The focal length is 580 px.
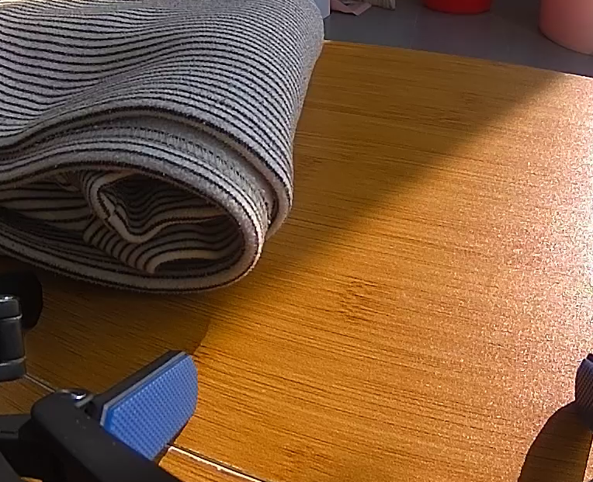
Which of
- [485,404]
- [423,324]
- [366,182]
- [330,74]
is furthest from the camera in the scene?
[330,74]

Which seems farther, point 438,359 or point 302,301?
point 302,301

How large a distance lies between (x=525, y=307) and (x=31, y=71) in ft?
0.641

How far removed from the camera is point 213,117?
17.0cm

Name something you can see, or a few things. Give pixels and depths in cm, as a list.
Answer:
- garment (106, 116): 17.0 cm

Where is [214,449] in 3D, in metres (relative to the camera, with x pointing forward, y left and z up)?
(0.151, 0.024, -0.057)

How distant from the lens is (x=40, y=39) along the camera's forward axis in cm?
20.3

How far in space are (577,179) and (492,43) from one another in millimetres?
1650

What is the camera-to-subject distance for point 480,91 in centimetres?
29.3

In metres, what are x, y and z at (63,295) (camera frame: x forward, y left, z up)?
(0.202, 0.087, -0.020)

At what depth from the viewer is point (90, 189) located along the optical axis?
16.9 cm

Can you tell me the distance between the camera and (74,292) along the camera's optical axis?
0.666ft

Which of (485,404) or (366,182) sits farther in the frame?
(366,182)

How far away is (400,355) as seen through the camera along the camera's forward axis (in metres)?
0.169

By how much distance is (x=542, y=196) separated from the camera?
220 mm

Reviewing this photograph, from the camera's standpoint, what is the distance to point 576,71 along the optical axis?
1.509 m

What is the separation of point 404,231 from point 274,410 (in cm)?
8.7

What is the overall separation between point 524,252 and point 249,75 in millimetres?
115
